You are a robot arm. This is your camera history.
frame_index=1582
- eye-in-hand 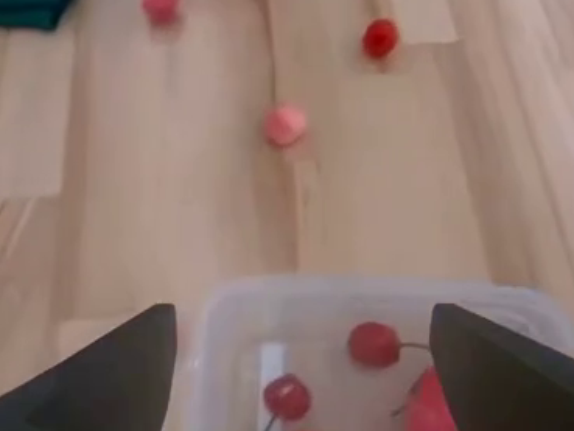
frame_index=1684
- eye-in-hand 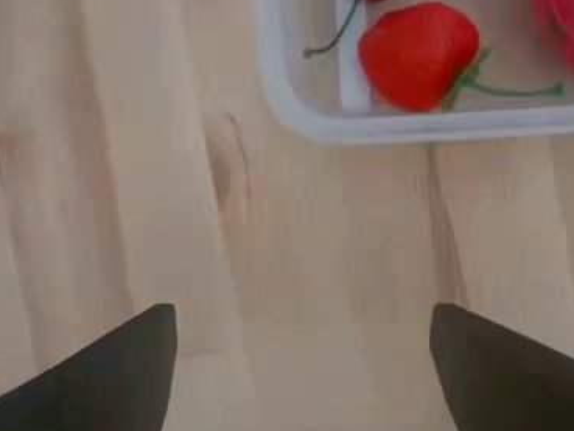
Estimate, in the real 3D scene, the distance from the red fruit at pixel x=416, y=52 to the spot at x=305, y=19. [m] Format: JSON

{"estimate_m": 0.053}

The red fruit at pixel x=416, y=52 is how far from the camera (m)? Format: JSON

{"estimate_m": 0.183}

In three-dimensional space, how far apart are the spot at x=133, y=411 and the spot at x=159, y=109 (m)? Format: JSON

{"estimate_m": 0.157}

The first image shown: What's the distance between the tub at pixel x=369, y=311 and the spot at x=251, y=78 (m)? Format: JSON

{"estimate_m": 0.175}

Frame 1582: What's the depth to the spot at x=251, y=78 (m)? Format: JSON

{"estimate_m": 0.346}

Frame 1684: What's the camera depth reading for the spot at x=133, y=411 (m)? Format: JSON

{"estimate_m": 0.076}

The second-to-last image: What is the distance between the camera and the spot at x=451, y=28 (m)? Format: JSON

{"estimate_m": 0.376}

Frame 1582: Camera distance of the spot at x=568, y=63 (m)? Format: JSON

{"estimate_m": 0.369}

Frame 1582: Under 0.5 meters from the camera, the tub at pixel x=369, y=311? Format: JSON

{"estimate": true}

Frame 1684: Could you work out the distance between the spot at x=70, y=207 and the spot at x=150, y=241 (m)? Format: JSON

{"estimate_m": 0.037}

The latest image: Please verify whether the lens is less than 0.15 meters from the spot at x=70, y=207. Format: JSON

{"estimate": false}

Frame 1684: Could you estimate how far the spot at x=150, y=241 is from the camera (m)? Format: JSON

{"estimate_m": 0.211}

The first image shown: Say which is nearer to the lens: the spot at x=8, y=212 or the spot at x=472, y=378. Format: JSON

{"estimate": "spot at x=472, y=378"}

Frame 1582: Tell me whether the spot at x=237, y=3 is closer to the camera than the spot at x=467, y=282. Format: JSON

{"estimate": false}

